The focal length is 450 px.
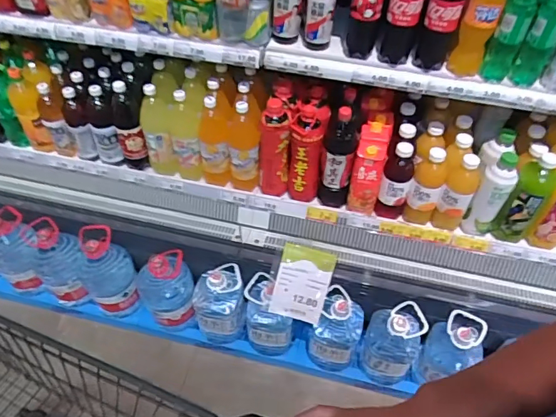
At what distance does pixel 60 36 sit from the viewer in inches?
47.23

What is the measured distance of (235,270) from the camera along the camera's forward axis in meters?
1.27

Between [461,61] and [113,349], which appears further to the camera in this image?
[113,349]

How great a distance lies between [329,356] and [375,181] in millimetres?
500

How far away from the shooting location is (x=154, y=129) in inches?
48.63

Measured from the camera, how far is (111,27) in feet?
3.75

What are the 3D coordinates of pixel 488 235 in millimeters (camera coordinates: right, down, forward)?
(556, 70, 1187)

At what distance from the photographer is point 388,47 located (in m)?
1.00

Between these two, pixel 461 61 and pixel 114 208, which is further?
pixel 114 208

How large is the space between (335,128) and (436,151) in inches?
11.73

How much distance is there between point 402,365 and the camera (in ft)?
4.08

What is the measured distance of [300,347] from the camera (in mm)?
1366

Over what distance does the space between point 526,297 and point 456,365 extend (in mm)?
258

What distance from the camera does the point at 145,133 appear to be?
126.1 cm

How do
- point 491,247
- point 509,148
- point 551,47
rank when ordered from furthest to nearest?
1. point 491,247
2. point 509,148
3. point 551,47

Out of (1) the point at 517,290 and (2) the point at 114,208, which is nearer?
(1) the point at 517,290

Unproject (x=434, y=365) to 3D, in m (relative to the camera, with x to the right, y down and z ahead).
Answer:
(0.422, 0.424, 1.215)

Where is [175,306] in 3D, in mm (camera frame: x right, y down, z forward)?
(-306, 291, 1338)

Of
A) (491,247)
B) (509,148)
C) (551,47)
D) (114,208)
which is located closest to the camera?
(551,47)

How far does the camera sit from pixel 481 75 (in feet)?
3.24

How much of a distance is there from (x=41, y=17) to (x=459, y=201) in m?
1.18

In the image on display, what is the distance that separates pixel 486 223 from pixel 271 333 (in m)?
0.65

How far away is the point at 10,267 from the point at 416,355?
119.3cm
